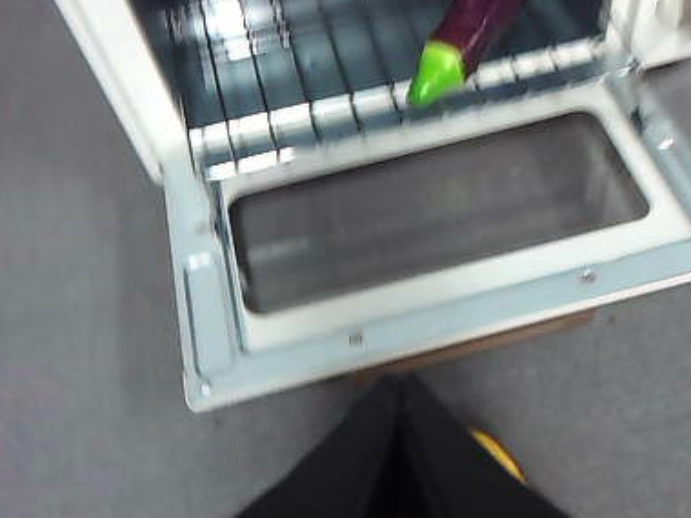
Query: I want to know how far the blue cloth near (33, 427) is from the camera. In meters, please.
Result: I can't spot any blue cloth.
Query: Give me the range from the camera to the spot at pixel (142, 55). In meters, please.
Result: Maybe 0.419 m.
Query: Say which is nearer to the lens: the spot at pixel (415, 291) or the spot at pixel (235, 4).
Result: The spot at pixel (415, 291), by the look of it.
